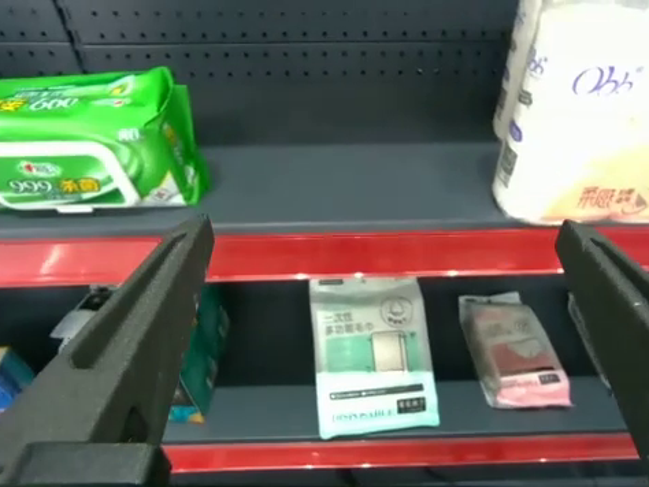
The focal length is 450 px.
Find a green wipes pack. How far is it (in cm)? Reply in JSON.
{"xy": [70, 142], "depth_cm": 31.7}
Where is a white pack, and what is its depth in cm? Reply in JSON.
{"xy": [635, 73], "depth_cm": 27.7}
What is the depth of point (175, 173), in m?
0.363
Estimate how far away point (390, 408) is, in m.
0.637
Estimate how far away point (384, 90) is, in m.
0.555
